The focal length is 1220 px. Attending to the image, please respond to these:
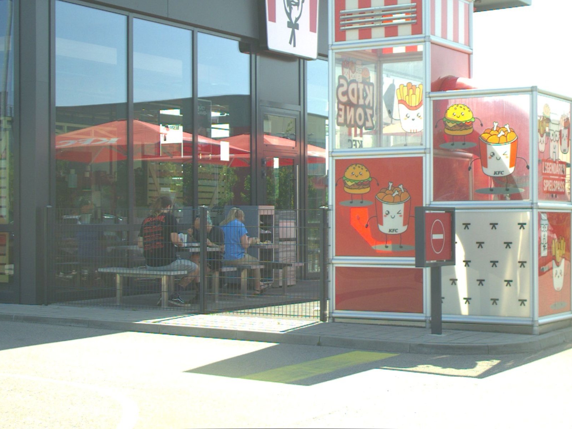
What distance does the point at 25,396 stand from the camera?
929cm

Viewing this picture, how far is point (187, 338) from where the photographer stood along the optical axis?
1296 cm

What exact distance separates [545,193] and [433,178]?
133 cm

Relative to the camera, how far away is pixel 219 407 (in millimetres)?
8851

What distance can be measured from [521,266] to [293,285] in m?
7.49

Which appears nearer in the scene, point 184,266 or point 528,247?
point 528,247

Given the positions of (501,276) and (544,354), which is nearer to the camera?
(544,354)

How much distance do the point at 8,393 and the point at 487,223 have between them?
564cm

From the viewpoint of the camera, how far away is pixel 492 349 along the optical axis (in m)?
11.7

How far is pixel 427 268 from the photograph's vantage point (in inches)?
522

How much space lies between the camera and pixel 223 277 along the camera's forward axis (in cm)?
1667

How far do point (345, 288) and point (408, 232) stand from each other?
1.00 meters

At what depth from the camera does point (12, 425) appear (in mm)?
8182

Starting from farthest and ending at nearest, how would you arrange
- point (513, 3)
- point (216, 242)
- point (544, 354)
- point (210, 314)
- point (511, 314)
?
1. point (513, 3)
2. point (216, 242)
3. point (210, 314)
4. point (511, 314)
5. point (544, 354)

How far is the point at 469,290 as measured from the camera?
13029mm

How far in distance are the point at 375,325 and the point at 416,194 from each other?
1.51 metres

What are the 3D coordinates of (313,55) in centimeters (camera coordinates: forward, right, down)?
(2138, 49, -275)

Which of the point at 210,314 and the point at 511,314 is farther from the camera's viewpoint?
the point at 210,314

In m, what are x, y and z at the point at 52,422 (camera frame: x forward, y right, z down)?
(8.26, -1.57, 1.40)

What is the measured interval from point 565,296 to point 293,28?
9.10 meters

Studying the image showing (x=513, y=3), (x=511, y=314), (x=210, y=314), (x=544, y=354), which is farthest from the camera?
(x=513, y=3)

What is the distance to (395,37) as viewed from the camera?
44.2 feet

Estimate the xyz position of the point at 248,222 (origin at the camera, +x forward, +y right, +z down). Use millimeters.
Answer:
(17479, -540, 114)
